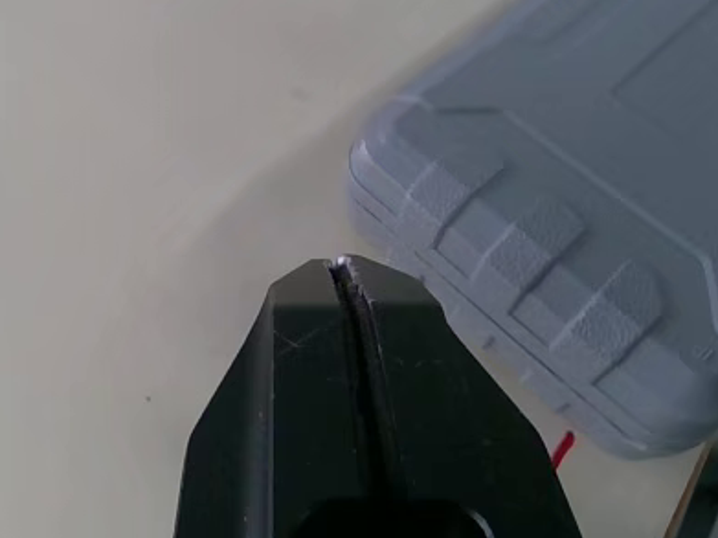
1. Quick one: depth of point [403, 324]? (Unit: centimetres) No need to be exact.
Point [403, 324] sits about 7 cm away.
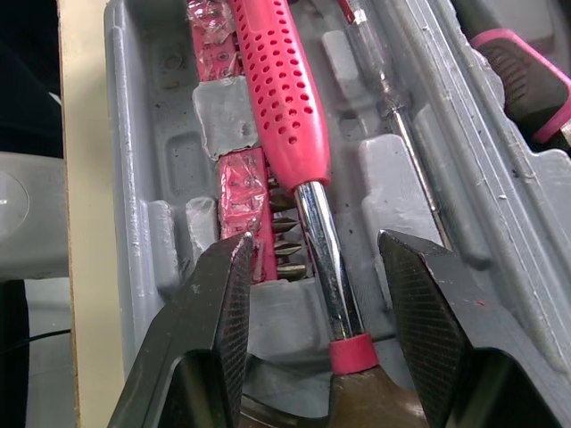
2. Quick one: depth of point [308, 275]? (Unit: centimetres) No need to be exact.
Point [308, 275] sits about 11 cm away.
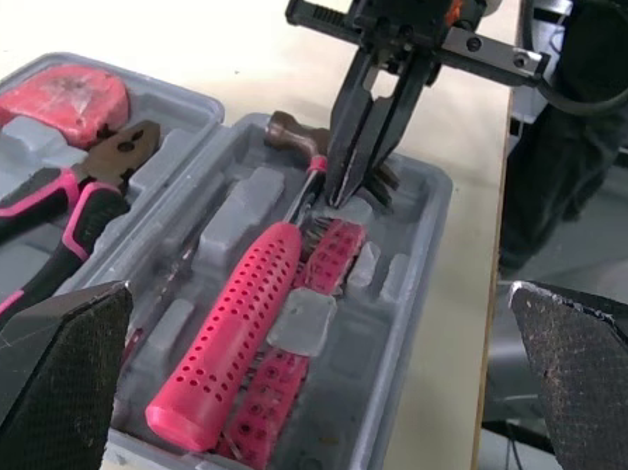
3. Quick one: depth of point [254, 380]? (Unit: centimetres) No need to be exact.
Point [254, 380] sits about 19 cm away.
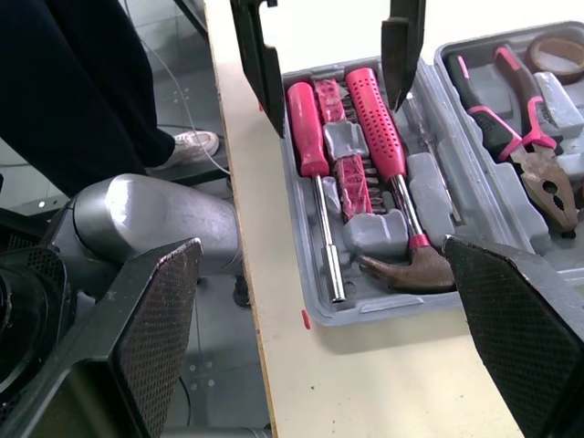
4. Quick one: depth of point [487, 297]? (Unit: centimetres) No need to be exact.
Point [487, 297] sits about 8 cm away.
